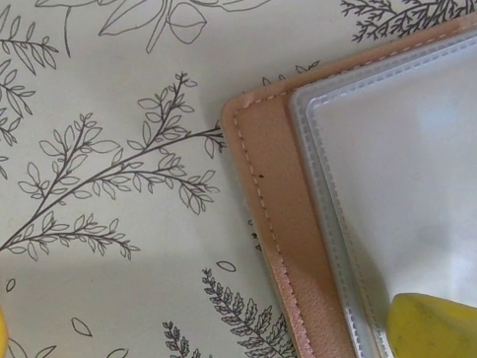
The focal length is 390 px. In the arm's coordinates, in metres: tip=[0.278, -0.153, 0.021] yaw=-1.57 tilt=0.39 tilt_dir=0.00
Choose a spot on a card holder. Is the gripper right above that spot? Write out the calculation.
Card holder: at (260, 185)
Spot straight below the gripper: (195, 304)
Error right in the image: about 0.017 m
Error up in the image: about 0.031 m
Image right, in the arm's axes = (cos(yaw), sin(yaw)) = (cos(-1.57), sin(-1.57)) = (0.001, -1.000)
Image up, in the arm's axes = (-sin(yaw), cos(yaw)) = (1.000, 0.001)
Move = error right * image right + error up * image up = 0.017 * (0.001, -1.000) + 0.031 * (1.000, 0.001) = (0.031, -0.017) m
New position = tip + move = (0.278, -0.153) + (0.031, -0.017) = (0.309, -0.170) m
Distance to move = sqrt(0.031^2 + (-0.017)^2) = 0.035 m
Lined up (within 0.02 m)? 0.035 >= 0.02, so no
